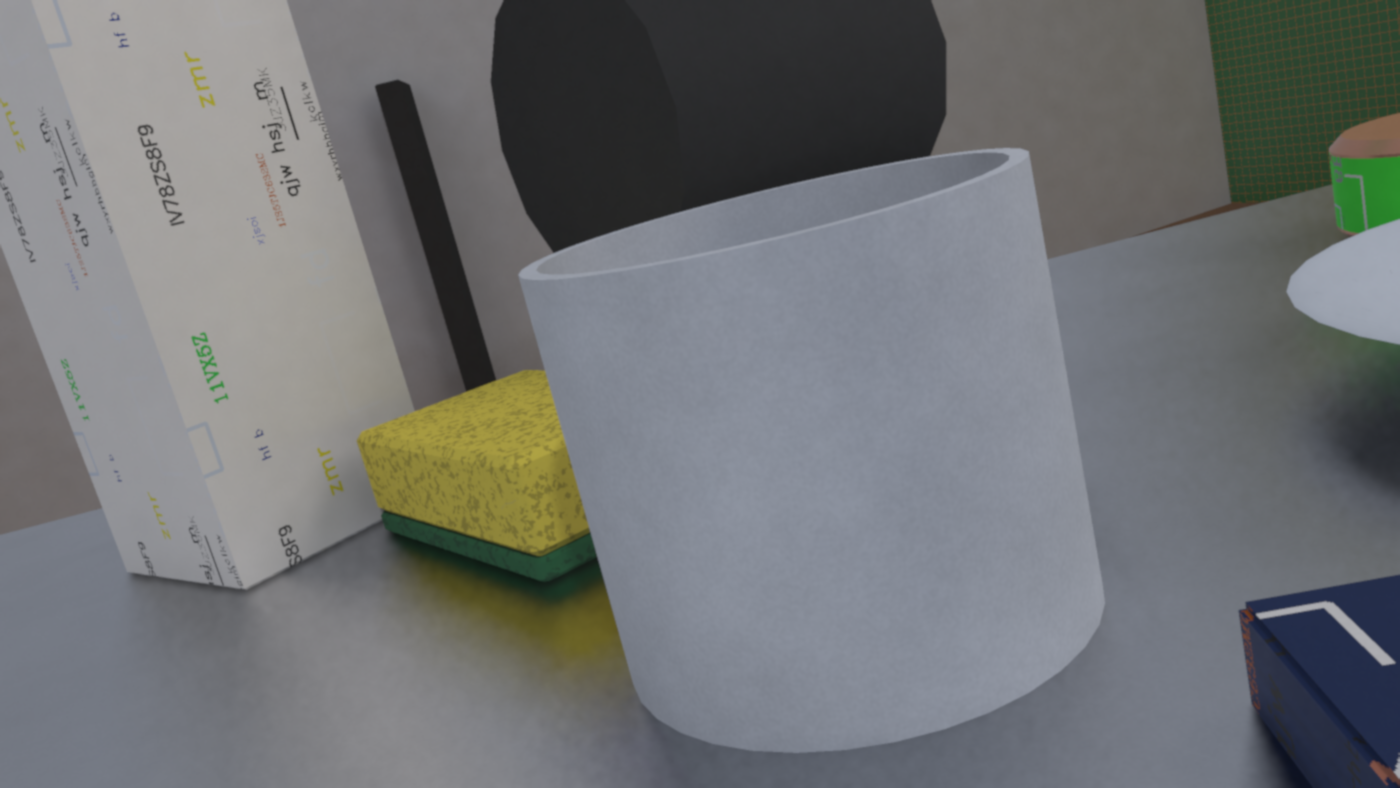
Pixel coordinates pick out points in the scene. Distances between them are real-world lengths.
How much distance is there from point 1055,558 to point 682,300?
0.232 feet

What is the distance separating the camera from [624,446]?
0.559 ft

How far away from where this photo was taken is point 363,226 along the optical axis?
2879mm

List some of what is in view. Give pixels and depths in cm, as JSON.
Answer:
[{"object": "mug", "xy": [828, 452], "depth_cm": 15.8}]

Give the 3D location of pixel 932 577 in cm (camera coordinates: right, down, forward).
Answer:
(3.3, 2.6, 16.4)

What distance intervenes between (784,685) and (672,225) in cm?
9.9

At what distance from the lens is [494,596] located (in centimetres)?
26.5

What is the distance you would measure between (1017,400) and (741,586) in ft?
0.16

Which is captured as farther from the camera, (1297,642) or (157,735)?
(157,735)

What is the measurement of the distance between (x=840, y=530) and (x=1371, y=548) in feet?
0.32

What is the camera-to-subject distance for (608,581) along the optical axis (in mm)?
193

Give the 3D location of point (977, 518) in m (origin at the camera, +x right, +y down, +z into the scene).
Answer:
(0.040, 0.018, 0.165)

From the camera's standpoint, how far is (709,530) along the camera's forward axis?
0.545 ft

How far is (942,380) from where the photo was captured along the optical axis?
0.16 m

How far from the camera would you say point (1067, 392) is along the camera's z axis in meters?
0.18

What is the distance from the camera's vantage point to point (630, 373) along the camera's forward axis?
0.16 meters

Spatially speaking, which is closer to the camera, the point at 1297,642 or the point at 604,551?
the point at 1297,642

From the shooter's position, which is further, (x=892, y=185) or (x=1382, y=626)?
(x=892, y=185)
